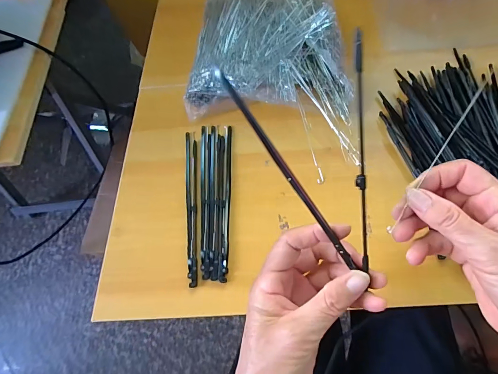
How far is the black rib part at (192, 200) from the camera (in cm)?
36.4
